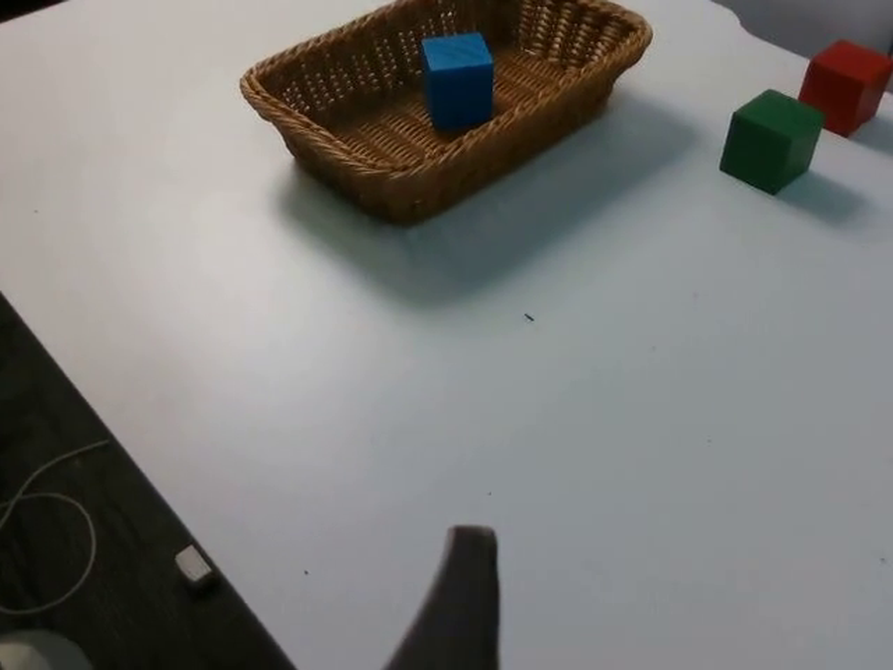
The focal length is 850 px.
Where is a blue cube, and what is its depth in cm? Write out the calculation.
Pixel: (456, 59)
Edges: (424, 86), (493, 77)
Apparent size = sqrt((493 - 424)**2 + (86 - 77)**2) = 70 px
True size ~ 5.5 cm
Distance = focal length * true size / apparent size = 850 * 5.5 / 70 = 66.8 cm
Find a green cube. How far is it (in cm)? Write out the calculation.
Pixel: (773, 131)
Edges: (753, 185), (788, 97)
Apparent size = sqrt((788 - 753)**2 + (185 - 97)**2) = 95 px
True size ~ 6.9 cm
Distance = focal length * true size / apparent size = 850 * 6.9 / 95 = 61.7 cm
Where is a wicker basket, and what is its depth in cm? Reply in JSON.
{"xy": [342, 98], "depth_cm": 71.3}
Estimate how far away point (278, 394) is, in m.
0.52
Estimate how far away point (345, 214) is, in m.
0.64
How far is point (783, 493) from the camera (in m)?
0.46
